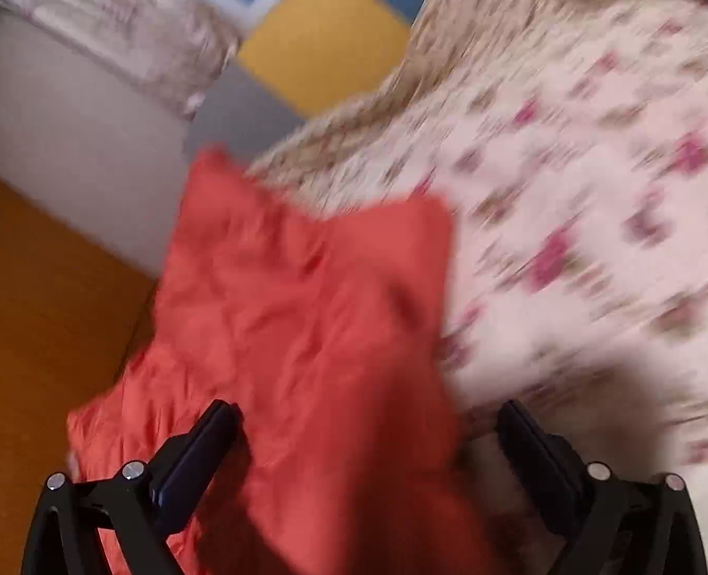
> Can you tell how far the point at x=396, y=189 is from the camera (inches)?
About 9.8 in.
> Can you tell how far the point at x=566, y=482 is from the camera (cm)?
About 5.8 cm.
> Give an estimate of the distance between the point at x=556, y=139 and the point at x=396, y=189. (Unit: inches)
Somewhere around 5.2 in.
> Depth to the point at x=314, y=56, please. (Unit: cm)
Somewhere near 69.0 cm.
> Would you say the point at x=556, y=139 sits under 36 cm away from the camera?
Yes.
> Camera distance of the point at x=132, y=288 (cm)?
It's roughly 148.5 cm from the lens.
